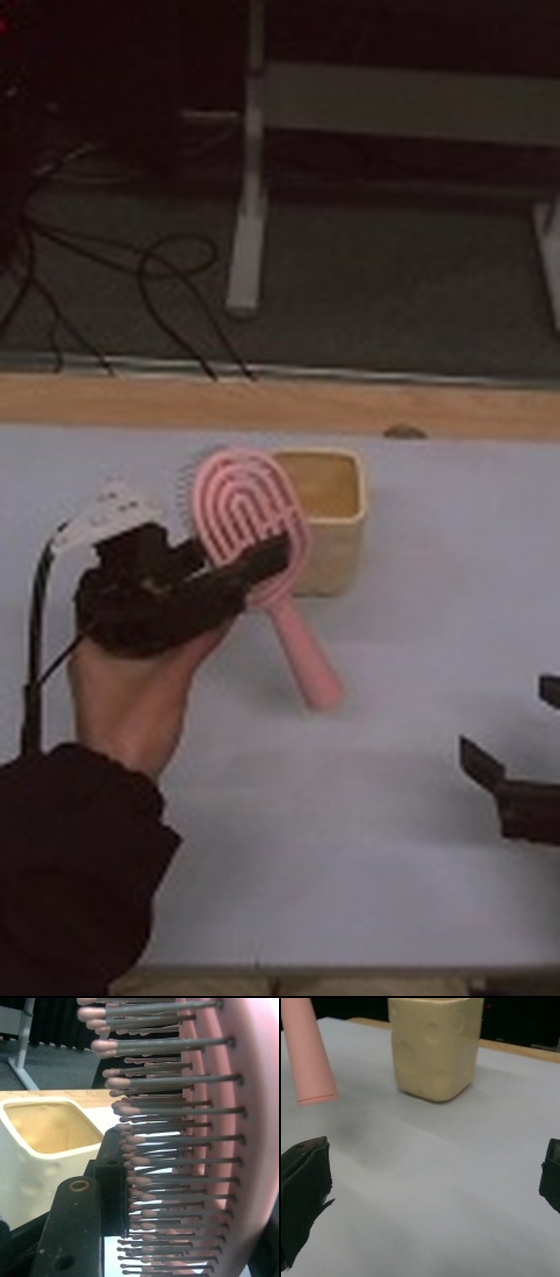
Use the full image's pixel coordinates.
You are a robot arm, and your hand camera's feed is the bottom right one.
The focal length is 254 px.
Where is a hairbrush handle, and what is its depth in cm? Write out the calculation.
Pixel: (309, 1055)
Endpoints: (289, 1052), (323, 1045)
Apparent span = sqrt((323 - 289)^2 + (1052 - 1045)^2) = 35 px
Physical span ≈ 2.3 cm
Depth = focal length * physical span / apparent span = 254 * 2.3 / 35 = 16.7 cm
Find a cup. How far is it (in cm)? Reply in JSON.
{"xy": [436, 1044], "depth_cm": 25.1}
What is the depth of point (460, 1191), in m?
0.200
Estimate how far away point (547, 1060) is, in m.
0.423
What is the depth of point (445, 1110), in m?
0.291
